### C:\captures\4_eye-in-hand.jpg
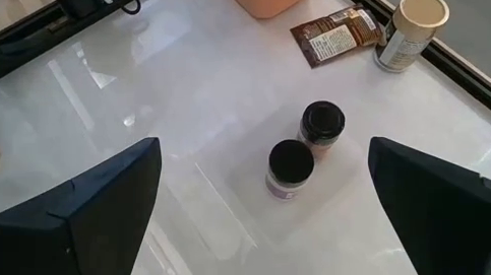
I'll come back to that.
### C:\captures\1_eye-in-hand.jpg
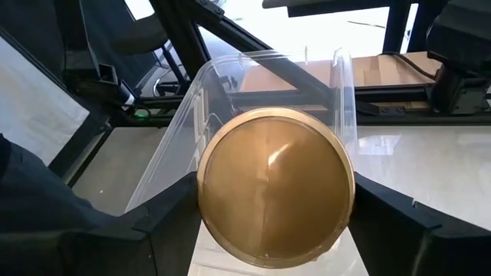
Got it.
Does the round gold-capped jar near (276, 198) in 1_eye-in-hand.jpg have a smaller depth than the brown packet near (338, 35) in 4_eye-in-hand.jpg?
Yes.
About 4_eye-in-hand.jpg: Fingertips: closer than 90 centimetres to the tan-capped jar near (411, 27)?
Yes.
